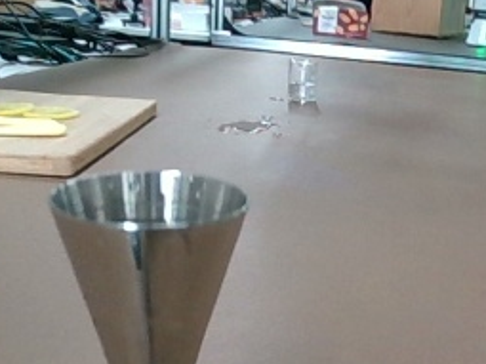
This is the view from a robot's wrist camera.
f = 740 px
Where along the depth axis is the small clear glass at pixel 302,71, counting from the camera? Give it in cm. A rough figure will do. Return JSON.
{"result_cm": 126}

